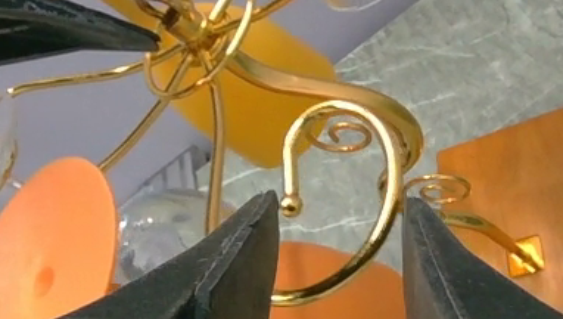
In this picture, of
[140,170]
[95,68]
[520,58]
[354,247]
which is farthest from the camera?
[140,170]

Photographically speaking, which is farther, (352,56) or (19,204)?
(352,56)

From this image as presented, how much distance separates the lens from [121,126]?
75.2cm

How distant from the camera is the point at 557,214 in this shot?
430 mm

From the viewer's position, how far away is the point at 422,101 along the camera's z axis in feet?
1.909

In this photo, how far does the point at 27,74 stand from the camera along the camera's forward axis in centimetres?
68.3

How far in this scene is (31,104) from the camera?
2.329ft

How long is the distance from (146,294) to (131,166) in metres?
0.734

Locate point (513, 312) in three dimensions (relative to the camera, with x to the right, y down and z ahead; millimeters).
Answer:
(29, 19, 78)

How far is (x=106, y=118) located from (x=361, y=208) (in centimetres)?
32.4

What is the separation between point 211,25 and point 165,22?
1.6 cm

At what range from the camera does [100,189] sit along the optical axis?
0.637 feet

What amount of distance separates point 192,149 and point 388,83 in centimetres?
28.0

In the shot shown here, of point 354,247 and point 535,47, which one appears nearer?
point 535,47

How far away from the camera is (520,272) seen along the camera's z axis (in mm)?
430

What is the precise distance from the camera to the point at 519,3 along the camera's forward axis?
0.551 metres

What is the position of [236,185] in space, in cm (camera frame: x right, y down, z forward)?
(-4.6, 2.7, 71.1)

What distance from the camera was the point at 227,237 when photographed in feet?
0.382

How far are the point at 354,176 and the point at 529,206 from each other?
19.0cm

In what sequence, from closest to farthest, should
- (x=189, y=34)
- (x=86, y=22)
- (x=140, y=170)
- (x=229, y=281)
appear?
(x=229, y=281), (x=86, y=22), (x=189, y=34), (x=140, y=170)

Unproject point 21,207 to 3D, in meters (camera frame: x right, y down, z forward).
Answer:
(-0.084, 0.015, 0.223)

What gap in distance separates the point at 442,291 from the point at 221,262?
35 mm

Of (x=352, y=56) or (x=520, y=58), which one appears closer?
(x=520, y=58)
